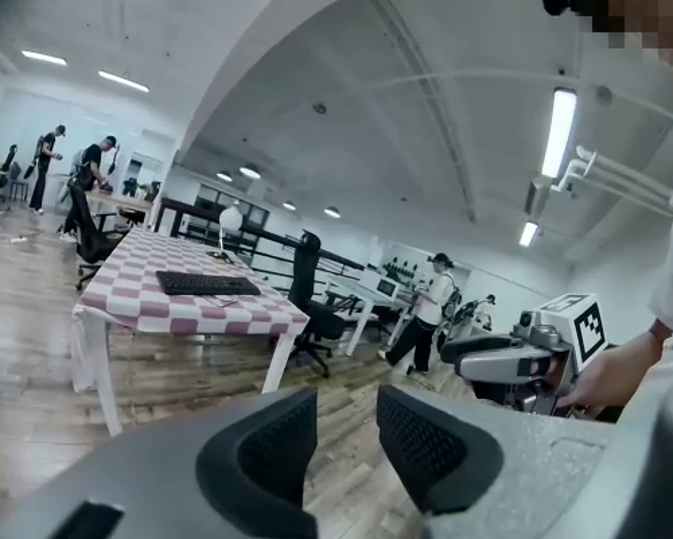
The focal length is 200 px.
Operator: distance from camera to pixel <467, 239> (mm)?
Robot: 4375 mm.
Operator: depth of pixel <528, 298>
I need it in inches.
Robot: 130.1 in.
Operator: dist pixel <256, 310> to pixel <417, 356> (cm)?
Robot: 231.4 cm.
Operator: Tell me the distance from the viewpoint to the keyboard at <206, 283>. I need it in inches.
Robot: 29.3 in.
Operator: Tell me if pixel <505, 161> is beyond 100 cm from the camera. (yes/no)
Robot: Yes.
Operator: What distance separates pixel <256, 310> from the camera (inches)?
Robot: 30.3 in.
